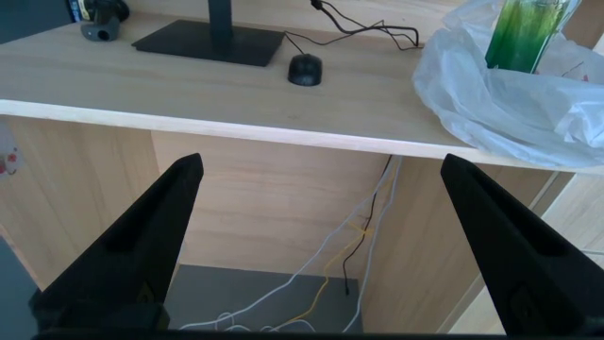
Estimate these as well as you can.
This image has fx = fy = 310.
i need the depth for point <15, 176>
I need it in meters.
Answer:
0.454 m
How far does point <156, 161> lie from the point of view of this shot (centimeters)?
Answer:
86.5 cm
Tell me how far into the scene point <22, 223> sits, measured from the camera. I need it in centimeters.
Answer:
47.6 cm
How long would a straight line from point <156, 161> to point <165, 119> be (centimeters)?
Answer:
59.7 cm
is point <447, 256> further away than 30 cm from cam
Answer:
Yep
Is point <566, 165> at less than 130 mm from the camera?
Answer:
Nope
